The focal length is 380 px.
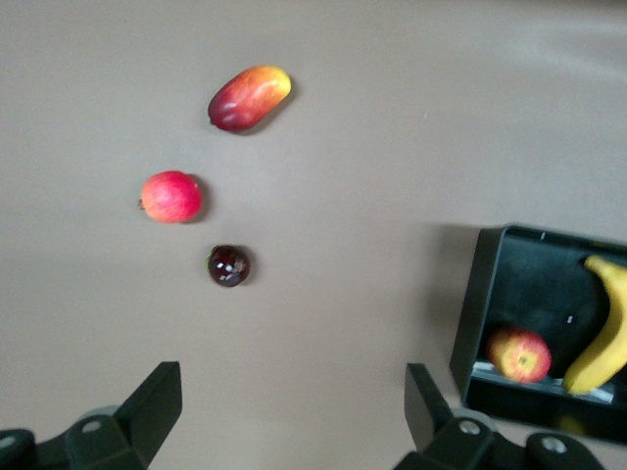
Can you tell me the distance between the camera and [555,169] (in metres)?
0.527

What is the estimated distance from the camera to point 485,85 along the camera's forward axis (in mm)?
525

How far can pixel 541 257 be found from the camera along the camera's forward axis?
540mm

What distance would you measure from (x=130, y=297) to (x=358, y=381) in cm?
38.3

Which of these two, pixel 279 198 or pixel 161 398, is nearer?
pixel 161 398

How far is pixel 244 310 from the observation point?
0.588 metres

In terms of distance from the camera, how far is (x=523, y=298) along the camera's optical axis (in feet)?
1.801

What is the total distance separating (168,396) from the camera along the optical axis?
13.9cm

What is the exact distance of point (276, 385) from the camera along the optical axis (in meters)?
0.595

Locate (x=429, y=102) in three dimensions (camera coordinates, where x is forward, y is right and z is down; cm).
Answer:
(53.3, 15.9, -19.3)

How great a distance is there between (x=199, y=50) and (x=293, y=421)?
58.5cm

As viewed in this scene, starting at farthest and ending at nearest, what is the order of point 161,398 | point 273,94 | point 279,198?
point 279,198
point 273,94
point 161,398

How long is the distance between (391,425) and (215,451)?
29.0 cm

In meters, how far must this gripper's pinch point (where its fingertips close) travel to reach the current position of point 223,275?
0.386

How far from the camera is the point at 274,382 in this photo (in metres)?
0.595

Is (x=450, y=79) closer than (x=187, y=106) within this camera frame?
Yes

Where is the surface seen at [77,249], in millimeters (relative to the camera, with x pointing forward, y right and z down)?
(603, -382, 16)

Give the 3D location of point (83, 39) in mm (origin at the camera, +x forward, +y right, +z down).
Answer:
(569, -352, -302)

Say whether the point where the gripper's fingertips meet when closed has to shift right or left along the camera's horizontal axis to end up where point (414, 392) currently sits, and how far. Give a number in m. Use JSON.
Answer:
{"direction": "right", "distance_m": 0.045}

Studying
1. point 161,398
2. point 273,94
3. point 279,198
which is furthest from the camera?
point 279,198

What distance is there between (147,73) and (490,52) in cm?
49.6

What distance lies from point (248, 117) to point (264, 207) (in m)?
0.129

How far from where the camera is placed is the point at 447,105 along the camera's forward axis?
0.531 metres

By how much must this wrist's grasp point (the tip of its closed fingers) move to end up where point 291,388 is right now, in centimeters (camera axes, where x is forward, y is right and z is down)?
(42.9, -2.9, 17.1)

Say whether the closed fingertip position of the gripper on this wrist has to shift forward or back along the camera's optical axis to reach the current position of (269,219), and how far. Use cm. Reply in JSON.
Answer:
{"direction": "forward", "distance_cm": 40.5}

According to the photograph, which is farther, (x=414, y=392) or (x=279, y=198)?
(x=279, y=198)

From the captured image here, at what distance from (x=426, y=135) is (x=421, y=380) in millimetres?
466
